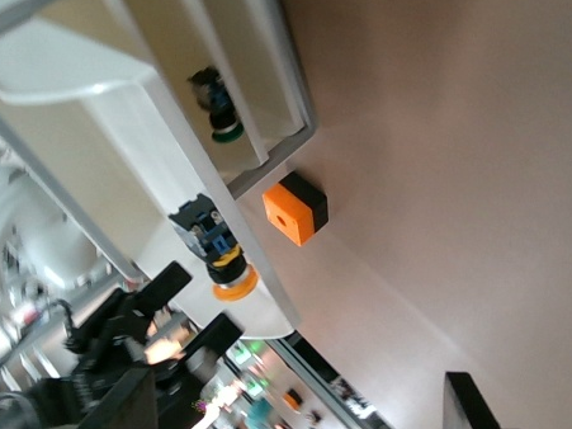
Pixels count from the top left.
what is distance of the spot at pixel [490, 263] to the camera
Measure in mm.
I'd say 515 millimeters.

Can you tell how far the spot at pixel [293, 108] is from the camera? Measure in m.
Roughly 0.594 meters from the viewpoint.

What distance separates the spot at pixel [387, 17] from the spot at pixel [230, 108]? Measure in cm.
About 20.4 centimeters, straight-line.

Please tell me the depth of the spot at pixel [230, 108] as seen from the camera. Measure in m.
Maybe 0.542 meters.

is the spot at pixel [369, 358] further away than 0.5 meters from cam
yes

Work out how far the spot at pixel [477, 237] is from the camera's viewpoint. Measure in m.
Its depth is about 0.504 meters.

